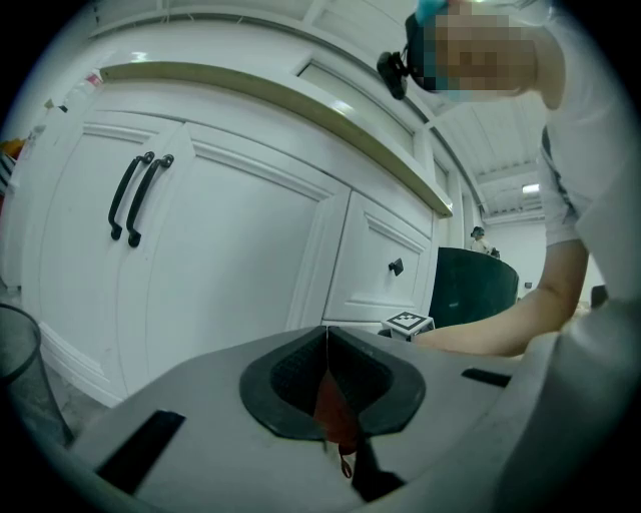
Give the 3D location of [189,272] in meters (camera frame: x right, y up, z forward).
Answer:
(-0.150, -0.019, 0.139)

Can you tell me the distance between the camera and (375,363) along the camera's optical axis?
6.3 cm

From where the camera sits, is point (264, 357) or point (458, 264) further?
point (458, 264)

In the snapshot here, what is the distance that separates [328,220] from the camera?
0.712 ft

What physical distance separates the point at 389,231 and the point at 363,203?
0.260 ft

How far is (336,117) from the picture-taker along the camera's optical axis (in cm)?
19.3

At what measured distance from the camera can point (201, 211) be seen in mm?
145

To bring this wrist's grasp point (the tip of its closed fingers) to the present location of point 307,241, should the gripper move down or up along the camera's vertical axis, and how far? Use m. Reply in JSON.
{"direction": "up", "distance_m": 0.072}

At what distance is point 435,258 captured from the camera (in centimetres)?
36.7

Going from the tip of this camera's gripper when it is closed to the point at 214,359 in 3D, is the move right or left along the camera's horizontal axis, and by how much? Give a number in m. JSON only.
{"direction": "left", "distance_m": 0.061}

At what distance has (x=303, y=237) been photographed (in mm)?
203

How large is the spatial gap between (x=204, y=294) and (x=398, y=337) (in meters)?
0.261

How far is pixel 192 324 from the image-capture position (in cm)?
13.7

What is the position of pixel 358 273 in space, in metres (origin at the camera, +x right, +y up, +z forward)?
(0.059, -0.029, 0.244)

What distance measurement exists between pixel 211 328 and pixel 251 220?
14.0 cm

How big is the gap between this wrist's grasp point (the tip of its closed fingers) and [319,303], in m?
0.101

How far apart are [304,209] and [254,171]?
0.275 feet

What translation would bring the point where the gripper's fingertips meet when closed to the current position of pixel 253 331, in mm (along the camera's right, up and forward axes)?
(-94, -42, 60)

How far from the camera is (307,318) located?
201 millimetres

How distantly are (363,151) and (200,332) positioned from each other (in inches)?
15.11

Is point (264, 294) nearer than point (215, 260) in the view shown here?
No

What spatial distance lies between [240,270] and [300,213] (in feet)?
0.349

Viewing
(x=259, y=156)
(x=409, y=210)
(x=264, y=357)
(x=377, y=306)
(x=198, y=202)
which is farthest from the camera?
(x=409, y=210)

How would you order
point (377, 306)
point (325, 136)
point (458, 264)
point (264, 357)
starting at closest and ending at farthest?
point (264, 357) → point (325, 136) → point (377, 306) → point (458, 264)

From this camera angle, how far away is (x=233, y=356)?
62 millimetres

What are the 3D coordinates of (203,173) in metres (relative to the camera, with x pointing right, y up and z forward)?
(-0.145, 0.100, 0.144)
